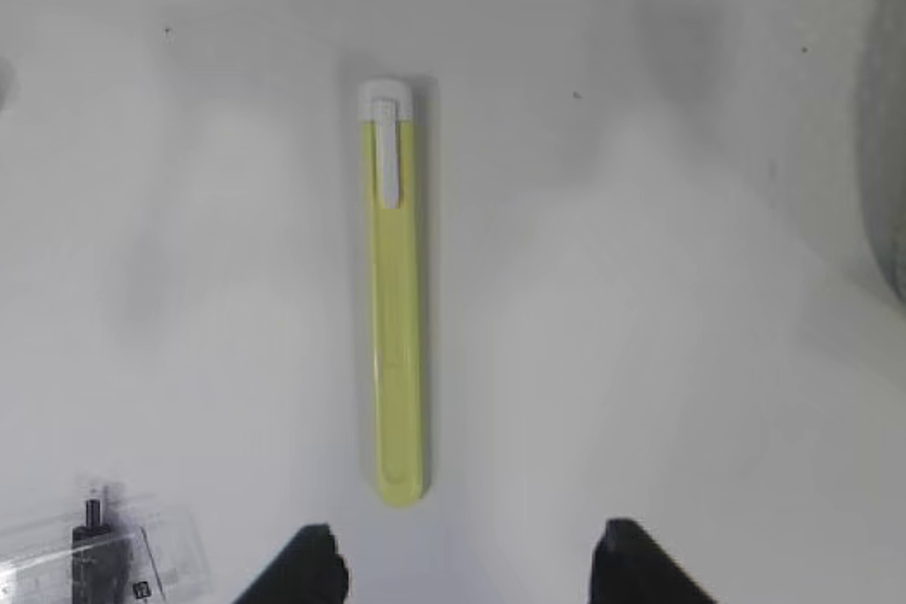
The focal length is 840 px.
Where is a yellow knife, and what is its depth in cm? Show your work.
Position in the image: (394, 289)
Endpoints: (386, 79), (405, 505)
Span in the image = sqrt((405 - 386)^2 + (505 - 79)^2) = 426 px
Real span ≈ 12.7 cm
Distance = focal length * real span / span in the image = 840 * 12.7 / 426 = 25.0 cm
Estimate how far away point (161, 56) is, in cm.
25.4
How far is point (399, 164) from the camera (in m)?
0.25
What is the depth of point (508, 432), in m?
0.26
